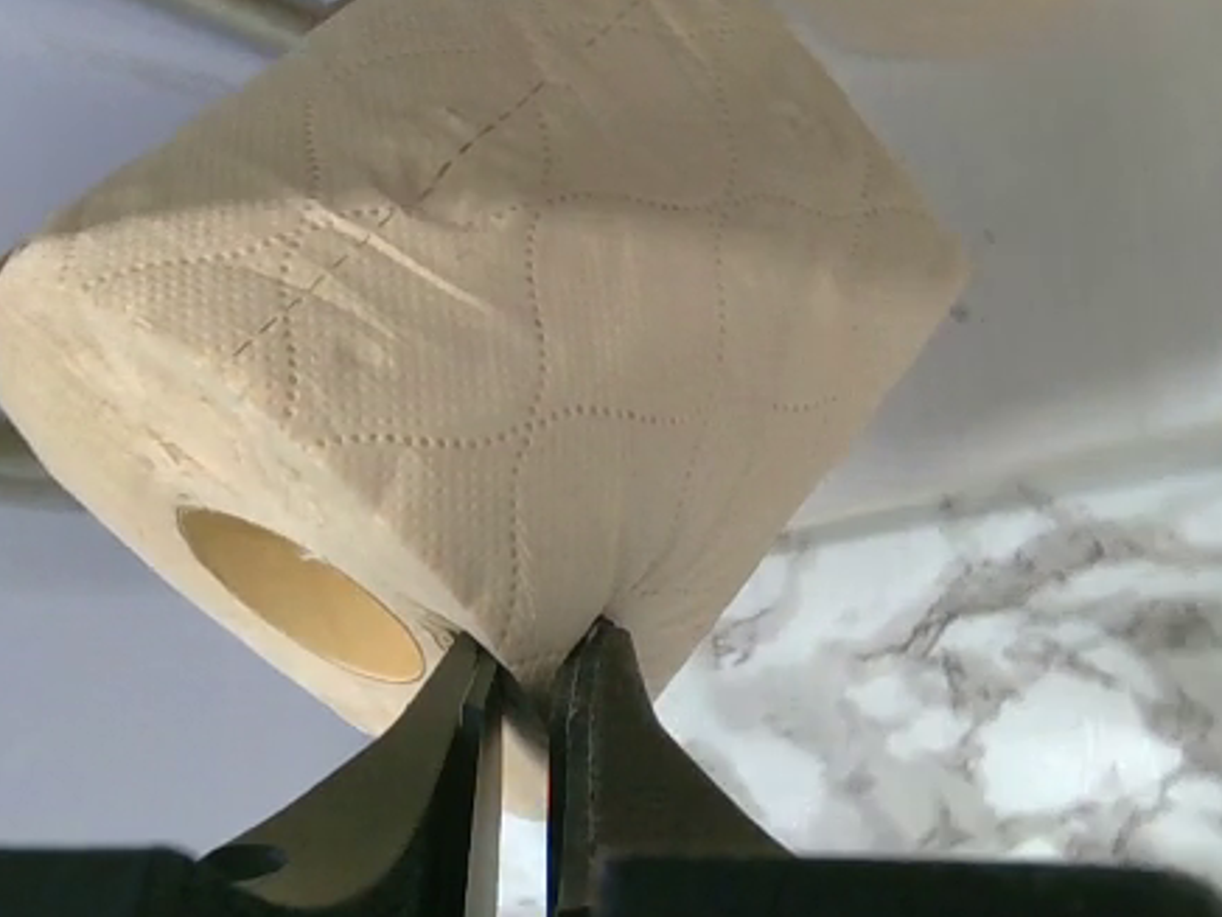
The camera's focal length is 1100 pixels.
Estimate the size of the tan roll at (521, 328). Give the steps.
True span ≈ 12.9 cm
Edge pixels: (179, 591), (837, 86)
Span in pixels = √((837 - 179)² + (591 - 86)²) = 829 px
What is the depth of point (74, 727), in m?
0.408
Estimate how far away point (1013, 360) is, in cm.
27.4
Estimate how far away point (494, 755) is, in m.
0.098
